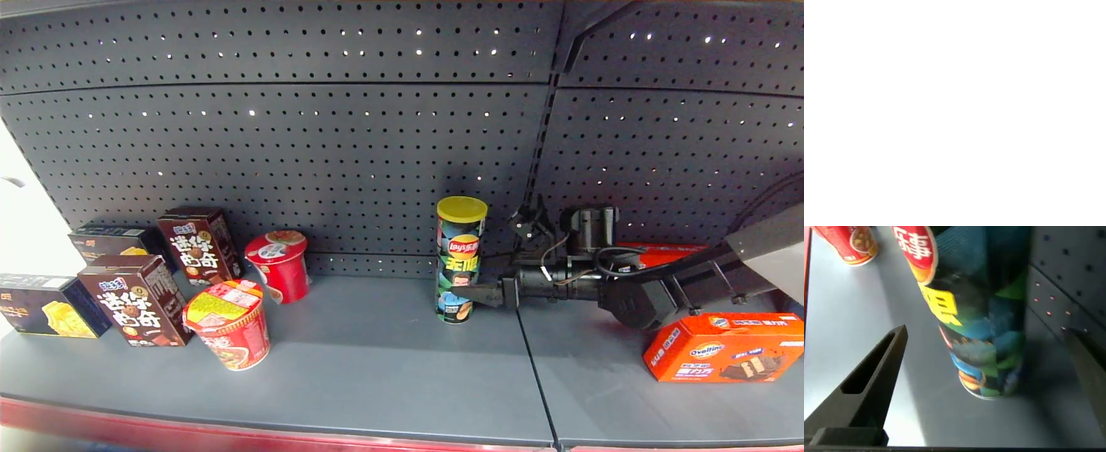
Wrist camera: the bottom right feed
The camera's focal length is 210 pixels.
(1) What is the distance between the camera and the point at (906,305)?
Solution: around 12.9 in
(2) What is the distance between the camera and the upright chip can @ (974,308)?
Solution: around 4.1 in
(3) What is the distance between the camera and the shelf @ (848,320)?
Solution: around 13.1 in
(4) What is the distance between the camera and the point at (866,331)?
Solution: around 12.3 in
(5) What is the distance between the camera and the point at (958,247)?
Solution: around 3.0 in
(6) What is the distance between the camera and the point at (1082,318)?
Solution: around 7.4 in
